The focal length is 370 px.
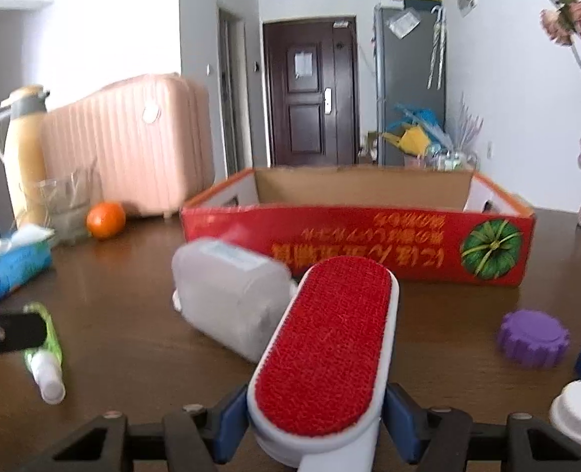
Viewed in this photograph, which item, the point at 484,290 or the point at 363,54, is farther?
the point at 363,54

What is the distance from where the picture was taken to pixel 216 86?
3298 mm

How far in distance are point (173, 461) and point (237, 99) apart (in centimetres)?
424.7

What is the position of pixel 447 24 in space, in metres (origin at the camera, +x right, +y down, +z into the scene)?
(1.158, -1.725, 2.399)

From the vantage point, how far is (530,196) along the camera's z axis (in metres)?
1.205

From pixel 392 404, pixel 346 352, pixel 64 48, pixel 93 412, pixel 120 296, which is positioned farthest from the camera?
pixel 64 48

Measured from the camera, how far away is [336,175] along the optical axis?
1.724 feet

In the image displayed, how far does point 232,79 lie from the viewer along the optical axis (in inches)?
153.18

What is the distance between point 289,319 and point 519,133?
1.553 meters

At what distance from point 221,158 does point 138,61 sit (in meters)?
1.321

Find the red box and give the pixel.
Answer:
(357, 248)

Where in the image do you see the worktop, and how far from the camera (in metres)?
[141, 343], 0.263 metres

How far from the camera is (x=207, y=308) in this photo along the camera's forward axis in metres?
0.241

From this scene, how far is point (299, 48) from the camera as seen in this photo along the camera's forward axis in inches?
172.11

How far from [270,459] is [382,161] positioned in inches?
122.40

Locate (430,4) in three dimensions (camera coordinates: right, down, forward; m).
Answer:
(1.085, -2.008, 2.523)

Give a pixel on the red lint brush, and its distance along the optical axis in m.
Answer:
(331, 348), 0.136 m

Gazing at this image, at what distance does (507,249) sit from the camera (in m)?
0.290

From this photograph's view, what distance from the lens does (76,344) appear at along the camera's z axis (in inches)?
10.45

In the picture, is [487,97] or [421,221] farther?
[487,97]
